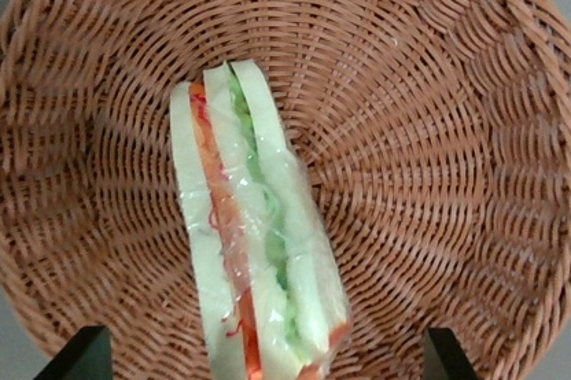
**By how much should the gripper move forward to bring its tips level with the sandwich?**
I'd say 5 cm.

**need to line up on the sandwich, how much each way**
Correction is 1 cm left and 2 cm up.

